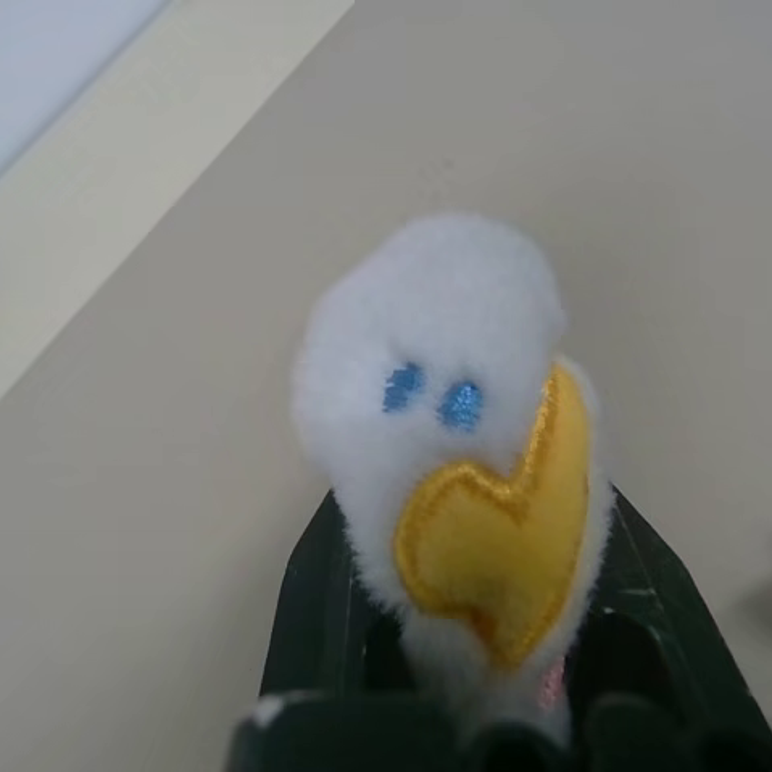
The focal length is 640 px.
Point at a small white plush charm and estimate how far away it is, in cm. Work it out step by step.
Position in the image: (440, 410)
Opposite edges: (349, 532), (595, 447)
Span in pixels = √((595 - 349)² + (532 - 447)²) = 260 px
Physical span ≈ 2.8 cm
Distance = focal length · physical span / span in pixels = 640 · 2.8 / 260 = 6.9 cm
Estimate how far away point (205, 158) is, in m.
0.342
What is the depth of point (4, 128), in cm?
42.6
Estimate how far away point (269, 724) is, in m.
0.053
